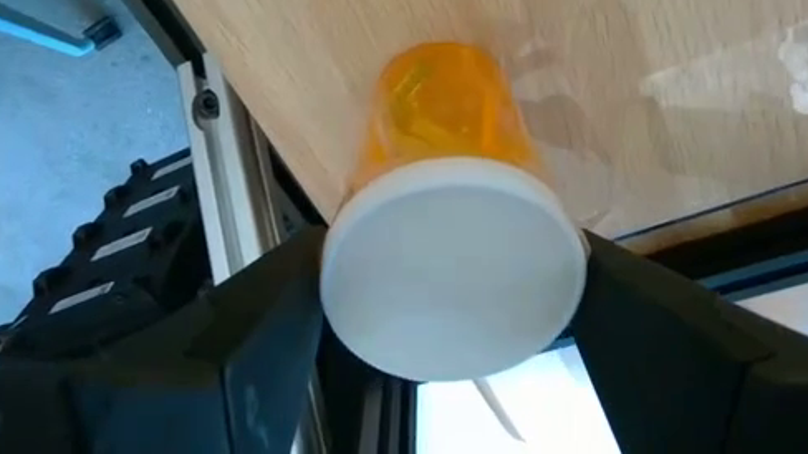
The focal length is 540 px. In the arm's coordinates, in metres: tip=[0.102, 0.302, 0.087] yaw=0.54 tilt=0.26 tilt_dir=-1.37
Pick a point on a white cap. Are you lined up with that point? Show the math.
White cap: at (456, 257)
Going straight down, the gripper lands at: (450, 244)
Offset right in the image ≈ 0.001 m
Offset up in the image ≈ 0.015 m (as if seen from straight overhead; perspective puts the point's pixel below the landing spot)
Image right, in the arm's axes = (cos(yaw), sin(yaw)) = (cos(0.54), sin(0.54)) = (0.858, 0.514)
Image up, in the arm's axes = (-sin(yaw), cos(yaw)) = (-0.514, 0.858)
Move = offset right * image right + offset up * image up = 0.001 * (0.858, 0.514) + 0.015 * (-0.514, 0.858) = (-0.007, 0.013) m
Target = tip + move = (0.102, 0.302) + (-0.007, 0.013) = (0.095, 0.315) m
Length of the move = sqrt((-0.007)^2 + 0.013^2) = 0.015 m
Lined up (within 0.02 m)? 0.015 < 0.02, so yes
